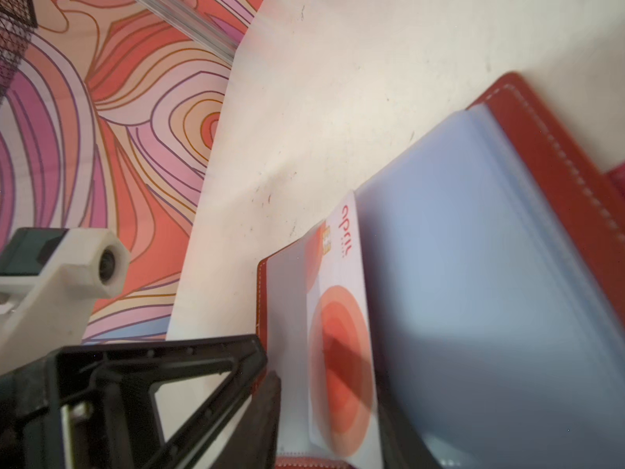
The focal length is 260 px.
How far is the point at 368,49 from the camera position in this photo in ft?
0.529

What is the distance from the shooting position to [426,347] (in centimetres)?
8.0

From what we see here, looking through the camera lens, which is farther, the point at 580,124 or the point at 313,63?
the point at 313,63

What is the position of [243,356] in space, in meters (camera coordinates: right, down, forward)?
(-0.033, 0.054, 0.127)

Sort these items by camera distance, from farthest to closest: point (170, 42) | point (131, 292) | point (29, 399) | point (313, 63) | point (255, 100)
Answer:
point (170, 42), point (131, 292), point (255, 100), point (313, 63), point (29, 399)

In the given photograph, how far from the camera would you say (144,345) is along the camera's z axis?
0.381ft

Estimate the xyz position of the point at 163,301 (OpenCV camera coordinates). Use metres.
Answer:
(-0.267, 0.112, 0.480)

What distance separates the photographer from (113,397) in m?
0.107

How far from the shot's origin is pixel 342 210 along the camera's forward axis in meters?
0.109

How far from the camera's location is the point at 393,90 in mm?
133

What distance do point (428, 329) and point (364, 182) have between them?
7.5 cm

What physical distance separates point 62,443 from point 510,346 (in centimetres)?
13.9

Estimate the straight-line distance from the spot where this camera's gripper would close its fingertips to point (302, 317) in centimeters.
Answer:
3.6

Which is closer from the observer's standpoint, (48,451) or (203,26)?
(48,451)

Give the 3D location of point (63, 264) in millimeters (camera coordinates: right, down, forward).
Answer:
(-128, 14, 138)

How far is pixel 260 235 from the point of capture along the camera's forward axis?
0.225 m

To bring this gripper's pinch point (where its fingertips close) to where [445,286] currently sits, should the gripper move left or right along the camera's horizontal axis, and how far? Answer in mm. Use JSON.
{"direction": "right", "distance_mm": 39}

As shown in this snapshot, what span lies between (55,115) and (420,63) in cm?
56.7

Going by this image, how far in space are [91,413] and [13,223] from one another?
0.464 metres

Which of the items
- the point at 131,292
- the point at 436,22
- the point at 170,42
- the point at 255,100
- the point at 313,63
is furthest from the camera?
the point at 170,42

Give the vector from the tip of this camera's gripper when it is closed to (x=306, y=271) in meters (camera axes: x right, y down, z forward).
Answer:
(-0.005, -0.032, 0.040)

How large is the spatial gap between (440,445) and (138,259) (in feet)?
1.711

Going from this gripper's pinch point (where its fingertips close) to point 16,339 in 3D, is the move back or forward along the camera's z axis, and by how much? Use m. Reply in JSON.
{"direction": "forward", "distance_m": 0.021}

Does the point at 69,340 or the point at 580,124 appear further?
the point at 69,340

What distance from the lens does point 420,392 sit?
3.13 inches

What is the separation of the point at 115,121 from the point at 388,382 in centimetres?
59.0

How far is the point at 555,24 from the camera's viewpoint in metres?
0.080
